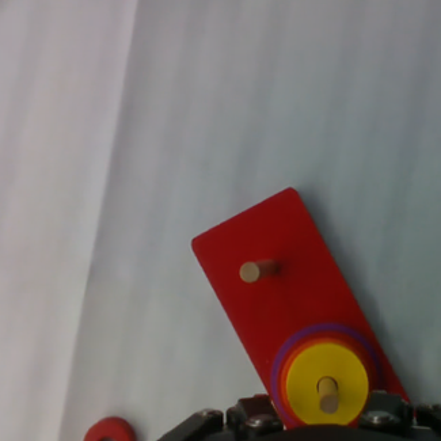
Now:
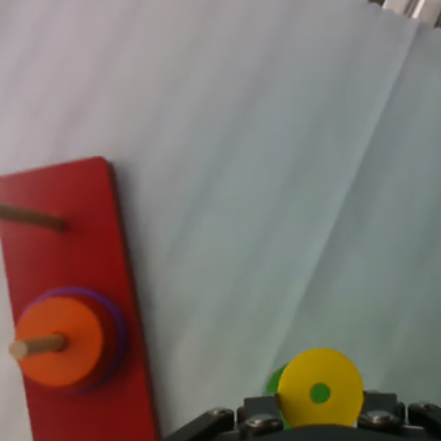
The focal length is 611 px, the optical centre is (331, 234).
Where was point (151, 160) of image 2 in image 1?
[336, 181]
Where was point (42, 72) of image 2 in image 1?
[202, 119]
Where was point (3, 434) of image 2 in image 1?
out of view
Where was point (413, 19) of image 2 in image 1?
out of view
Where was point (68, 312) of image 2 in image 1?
[328, 354]
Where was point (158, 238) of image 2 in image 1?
[364, 257]
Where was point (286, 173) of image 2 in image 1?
out of view
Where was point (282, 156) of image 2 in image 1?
out of view
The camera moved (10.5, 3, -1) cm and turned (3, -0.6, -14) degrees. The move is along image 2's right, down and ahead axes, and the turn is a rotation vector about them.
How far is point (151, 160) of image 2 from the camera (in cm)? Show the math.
In image 1: (336, 181)
Lens distortion: small
Without the rotation = (336, 181) rotated by (-3, 0.6, 14) degrees = (351, 216)
Shift in x = 351 - 151 = 200 px
Pixels from centre = 351 - 331 = 20 px
Depth = (focal length * move right - pixels from centre * move ahead) / shift = (611 * 10.5 - 20 * (-1)) / 200 = (6415.5 - (-20)) / 200 = 6435.5 / 200 = 32.2 cm
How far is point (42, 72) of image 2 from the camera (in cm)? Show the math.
In image 1: (202, 119)
Lens distortion: small
Without the rotation = (202, 119) rotated by (-3, 0.6, 14) degrees = (237, 125)
Shift in x = 237 - 42 = 195 px
Pixels from centre = 237 - 331 = -94 px
Depth = (focal length * move right - pixels from centre * move ahead) / shift = (611 * 10.5 - (-94) * (-1)) / 195 = (6415.5 - 94) / 195 = 6321.5 / 195 = 32.4 cm
